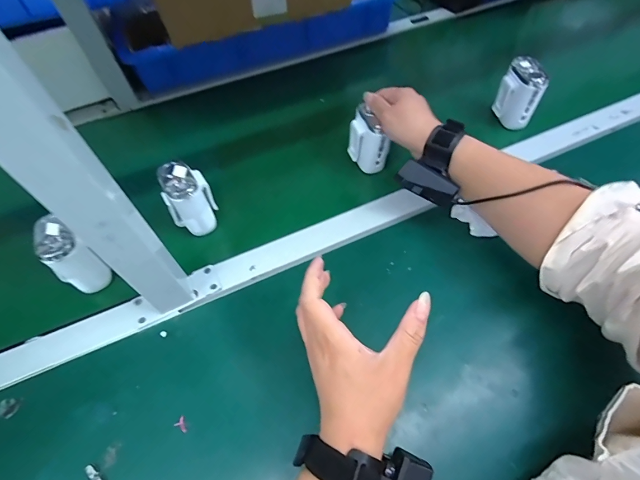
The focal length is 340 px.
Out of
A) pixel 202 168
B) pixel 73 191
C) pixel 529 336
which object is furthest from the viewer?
pixel 202 168

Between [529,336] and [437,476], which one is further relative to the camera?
[529,336]

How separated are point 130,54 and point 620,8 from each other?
127.4 centimetres

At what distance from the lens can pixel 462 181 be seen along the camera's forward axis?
0.416 m

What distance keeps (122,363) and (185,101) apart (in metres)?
0.532

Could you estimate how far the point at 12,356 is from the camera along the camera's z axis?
37.5 centimetres

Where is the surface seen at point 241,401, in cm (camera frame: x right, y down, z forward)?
(-8.2, 16.9, 36.0)

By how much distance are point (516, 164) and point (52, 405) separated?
1.795 feet

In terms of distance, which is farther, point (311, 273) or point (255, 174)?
point (255, 174)

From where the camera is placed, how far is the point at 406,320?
25.8 cm

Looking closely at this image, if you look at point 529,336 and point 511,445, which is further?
point 529,336

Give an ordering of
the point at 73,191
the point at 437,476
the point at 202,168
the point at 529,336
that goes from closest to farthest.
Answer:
1. the point at 73,191
2. the point at 437,476
3. the point at 529,336
4. the point at 202,168

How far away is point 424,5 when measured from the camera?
0.826 m

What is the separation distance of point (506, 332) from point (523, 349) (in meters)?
0.022

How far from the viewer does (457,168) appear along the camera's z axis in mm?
415

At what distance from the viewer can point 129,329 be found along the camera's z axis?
385 millimetres

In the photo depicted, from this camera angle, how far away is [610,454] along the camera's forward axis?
0.725 feet

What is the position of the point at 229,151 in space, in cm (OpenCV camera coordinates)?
(-16.9, -16.5, 64.2)

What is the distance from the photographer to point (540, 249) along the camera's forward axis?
0.361m

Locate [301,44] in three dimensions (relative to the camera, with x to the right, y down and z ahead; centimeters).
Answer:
(-3.7, -39.0, 68.6)

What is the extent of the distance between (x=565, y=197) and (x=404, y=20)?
2.099 ft

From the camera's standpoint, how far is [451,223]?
45.1cm

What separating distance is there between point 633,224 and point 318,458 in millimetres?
324
